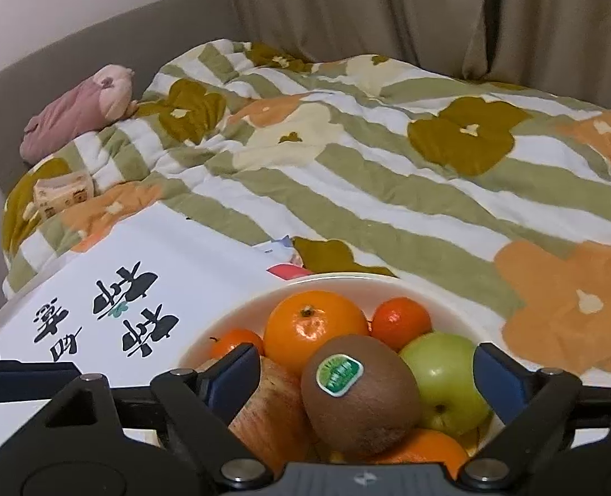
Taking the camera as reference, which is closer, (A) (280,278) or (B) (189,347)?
(B) (189,347)

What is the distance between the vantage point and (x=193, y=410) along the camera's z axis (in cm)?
7.9

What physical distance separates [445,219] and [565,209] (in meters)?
0.19

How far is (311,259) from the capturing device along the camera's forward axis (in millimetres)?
634

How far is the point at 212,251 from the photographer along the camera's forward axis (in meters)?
0.38

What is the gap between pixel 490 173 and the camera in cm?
66.7

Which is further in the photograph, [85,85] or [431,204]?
[85,85]

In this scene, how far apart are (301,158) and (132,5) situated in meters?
1.06

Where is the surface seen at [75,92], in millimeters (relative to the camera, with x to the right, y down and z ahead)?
(-707, -460, 1047)

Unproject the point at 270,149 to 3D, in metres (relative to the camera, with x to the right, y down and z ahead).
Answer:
(-0.081, -0.222, 0.918)

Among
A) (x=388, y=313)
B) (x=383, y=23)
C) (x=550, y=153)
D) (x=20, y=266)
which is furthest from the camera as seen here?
(x=383, y=23)

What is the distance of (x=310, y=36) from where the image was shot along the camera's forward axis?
56.55 inches

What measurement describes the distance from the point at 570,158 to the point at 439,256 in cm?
30.7

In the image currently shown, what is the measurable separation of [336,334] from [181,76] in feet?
4.14

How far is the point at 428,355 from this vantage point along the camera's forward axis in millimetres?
188

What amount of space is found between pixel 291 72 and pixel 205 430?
1.39 m

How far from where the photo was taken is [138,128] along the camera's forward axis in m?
1.04

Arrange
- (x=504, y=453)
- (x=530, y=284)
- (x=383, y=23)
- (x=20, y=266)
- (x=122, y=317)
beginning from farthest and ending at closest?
(x=383, y=23), (x=20, y=266), (x=530, y=284), (x=122, y=317), (x=504, y=453)

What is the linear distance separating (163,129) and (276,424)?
103.8 centimetres

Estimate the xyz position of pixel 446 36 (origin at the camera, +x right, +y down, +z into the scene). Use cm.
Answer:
(36.3, -57.7, 97.1)

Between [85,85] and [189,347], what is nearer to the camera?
[189,347]

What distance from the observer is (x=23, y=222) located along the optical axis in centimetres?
88.1

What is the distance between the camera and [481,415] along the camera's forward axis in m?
0.17
